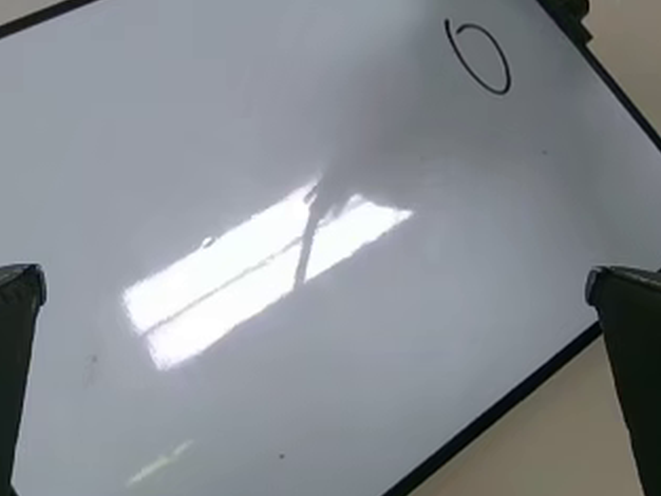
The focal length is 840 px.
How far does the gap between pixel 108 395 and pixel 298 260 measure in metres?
0.08

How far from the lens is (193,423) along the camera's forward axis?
0.27 m

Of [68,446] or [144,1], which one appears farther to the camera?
[144,1]

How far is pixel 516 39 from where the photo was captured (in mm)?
360

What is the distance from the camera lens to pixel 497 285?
315 millimetres

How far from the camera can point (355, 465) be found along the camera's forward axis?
0.914ft

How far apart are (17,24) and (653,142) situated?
0.26m

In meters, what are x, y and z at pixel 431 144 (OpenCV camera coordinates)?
(0.039, -0.041, 0.330)

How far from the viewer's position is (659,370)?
93 millimetres

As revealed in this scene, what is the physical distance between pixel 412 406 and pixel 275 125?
4.49 inches

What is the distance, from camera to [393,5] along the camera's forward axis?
349mm

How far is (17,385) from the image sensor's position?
91 mm

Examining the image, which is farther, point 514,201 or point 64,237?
point 514,201

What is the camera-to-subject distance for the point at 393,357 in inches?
11.62

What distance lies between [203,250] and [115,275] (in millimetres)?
32

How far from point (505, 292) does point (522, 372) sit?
0.099 ft

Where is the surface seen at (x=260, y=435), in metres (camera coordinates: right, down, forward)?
(-0.023, 0.061, 0.274)

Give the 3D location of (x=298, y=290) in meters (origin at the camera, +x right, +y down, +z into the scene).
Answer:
(-0.012, 0.015, 0.295)

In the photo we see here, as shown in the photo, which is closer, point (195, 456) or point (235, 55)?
point (195, 456)

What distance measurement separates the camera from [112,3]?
31.3 centimetres

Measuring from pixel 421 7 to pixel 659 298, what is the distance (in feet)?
0.92
